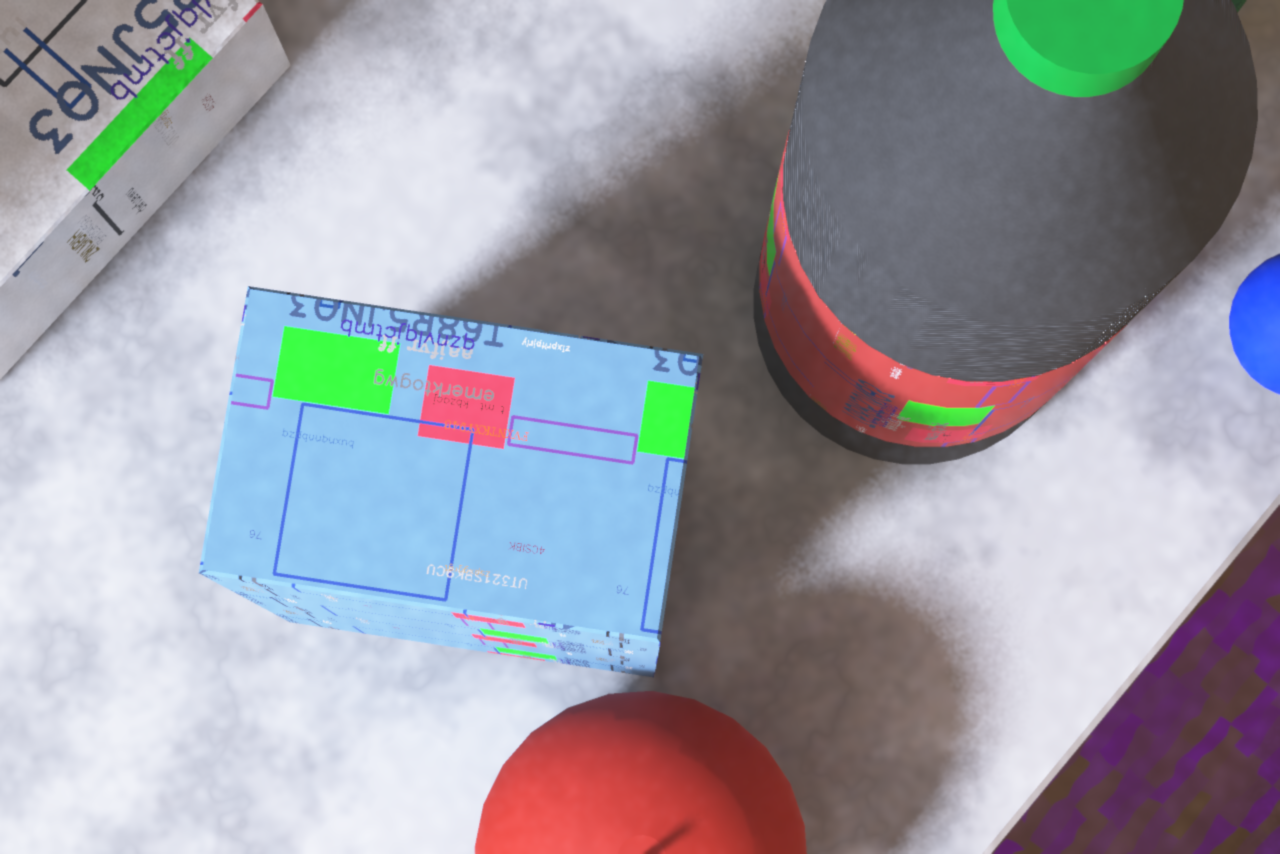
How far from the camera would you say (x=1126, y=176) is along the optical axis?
20.77 inches

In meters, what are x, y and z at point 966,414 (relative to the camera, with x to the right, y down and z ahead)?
(0.077, -0.003, 0.688)

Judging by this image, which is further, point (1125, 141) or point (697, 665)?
point (697, 665)

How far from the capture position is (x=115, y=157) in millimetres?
735

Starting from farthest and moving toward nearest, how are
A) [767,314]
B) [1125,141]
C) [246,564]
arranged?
[767,314] > [246,564] > [1125,141]

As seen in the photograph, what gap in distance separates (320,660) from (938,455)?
0.569 ft

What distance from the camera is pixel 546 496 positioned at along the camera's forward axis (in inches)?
24.36

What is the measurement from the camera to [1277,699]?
1625 millimetres

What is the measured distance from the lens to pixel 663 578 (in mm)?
617

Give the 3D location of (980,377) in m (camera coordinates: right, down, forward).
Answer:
(0.073, -0.011, 0.629)

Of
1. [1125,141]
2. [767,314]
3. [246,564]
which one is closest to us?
[1125,141]

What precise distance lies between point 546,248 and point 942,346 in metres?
0.218

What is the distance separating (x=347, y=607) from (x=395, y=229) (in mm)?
164

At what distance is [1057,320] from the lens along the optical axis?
0.558 meters

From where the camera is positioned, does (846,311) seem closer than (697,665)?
Yes

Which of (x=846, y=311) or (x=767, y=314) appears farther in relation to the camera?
(x=767, y=314)

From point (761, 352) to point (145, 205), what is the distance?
17.0cm

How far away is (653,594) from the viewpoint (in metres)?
0.616

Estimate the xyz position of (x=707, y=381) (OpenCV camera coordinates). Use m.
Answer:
(0.018, -0.012, 0.792)

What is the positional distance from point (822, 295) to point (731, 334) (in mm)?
161

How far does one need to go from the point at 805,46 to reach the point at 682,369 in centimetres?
20.7

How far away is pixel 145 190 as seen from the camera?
2.541ft

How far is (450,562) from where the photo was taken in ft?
2.024
